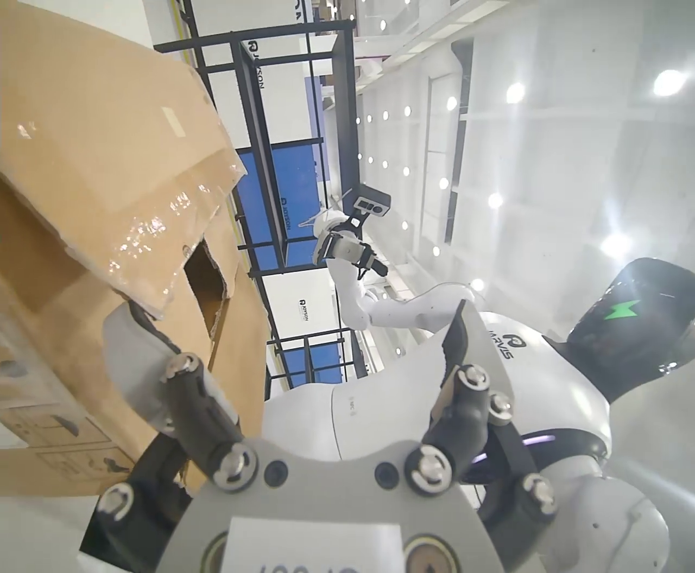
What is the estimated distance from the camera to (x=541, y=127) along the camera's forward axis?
3.643 meters

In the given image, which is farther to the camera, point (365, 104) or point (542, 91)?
point (365, 104)

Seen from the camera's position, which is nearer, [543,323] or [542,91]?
[542,91]

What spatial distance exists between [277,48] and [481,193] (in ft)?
13.300

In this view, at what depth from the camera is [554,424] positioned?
1.107 ft

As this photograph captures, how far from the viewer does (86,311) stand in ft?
0.351

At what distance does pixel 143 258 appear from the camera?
10.2 centimetres

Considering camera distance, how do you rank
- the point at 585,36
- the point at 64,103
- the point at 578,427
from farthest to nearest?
the point at 585,36
the point at 578,427
the point at 64,103

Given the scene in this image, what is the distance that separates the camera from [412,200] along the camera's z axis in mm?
5945

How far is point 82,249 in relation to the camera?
0.077m

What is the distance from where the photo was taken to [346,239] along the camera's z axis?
48.1 cm

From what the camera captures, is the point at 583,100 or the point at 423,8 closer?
the point at 583,100

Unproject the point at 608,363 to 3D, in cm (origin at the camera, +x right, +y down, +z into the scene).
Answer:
(46.9, 12.2, 40.6)

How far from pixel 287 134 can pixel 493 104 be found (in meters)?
3.746

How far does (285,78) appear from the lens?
241.8 centimetres

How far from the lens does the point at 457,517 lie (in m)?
0.048

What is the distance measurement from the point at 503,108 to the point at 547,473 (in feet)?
17.852

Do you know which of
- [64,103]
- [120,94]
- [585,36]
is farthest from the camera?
[585,36]

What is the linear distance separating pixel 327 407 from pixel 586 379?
1.439ft

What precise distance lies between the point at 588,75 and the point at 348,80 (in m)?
4.457

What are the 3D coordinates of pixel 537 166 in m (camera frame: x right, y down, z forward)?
(3.155, -1.914, 3.814)

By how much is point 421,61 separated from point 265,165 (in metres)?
5.948

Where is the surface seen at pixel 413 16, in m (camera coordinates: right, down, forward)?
(1.391, -4.695, 4.101)
